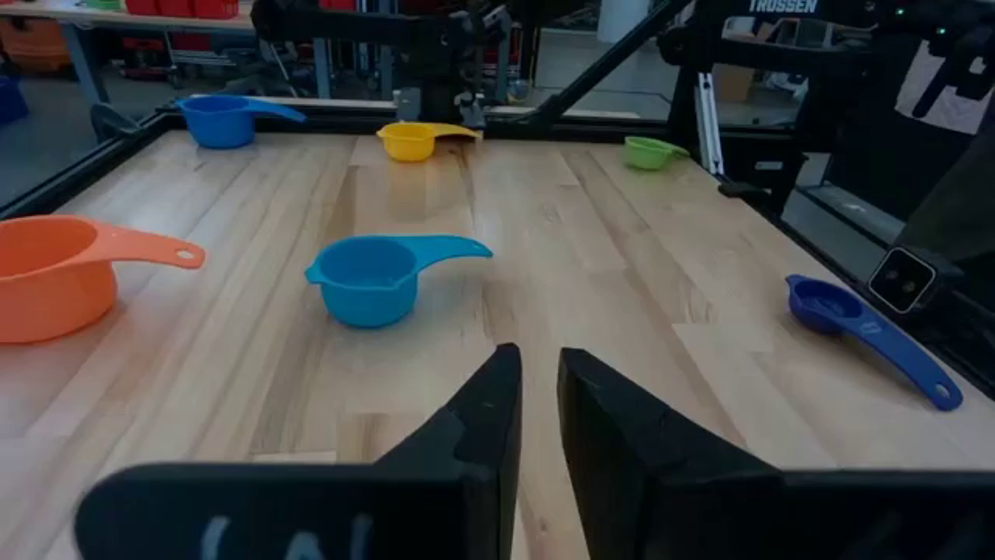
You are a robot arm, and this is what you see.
Looking down the gripper's axis, the fingertips are behind the orange cup by 0.184m.
From the fingertips, the distance to the handle near [432, 248] comes to 0.279m.
The left/right displacement of the orange cup relative to the tool tip is 0.281m to the left.
